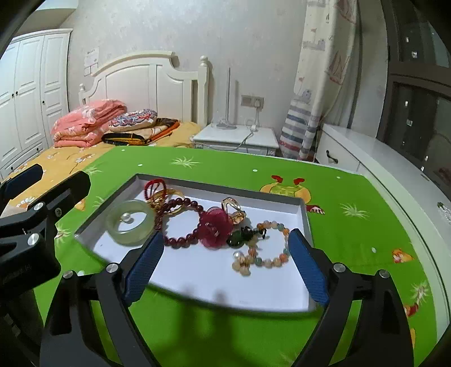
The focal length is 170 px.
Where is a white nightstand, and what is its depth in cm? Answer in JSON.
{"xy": [263, 143], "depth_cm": 99.6}
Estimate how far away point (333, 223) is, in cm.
24.4
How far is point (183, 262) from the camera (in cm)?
18.6
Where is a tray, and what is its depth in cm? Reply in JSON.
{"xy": [199, 273], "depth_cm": 17.6}
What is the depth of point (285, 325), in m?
0.125
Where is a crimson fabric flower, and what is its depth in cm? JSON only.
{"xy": [215, 227], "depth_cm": 20.1}
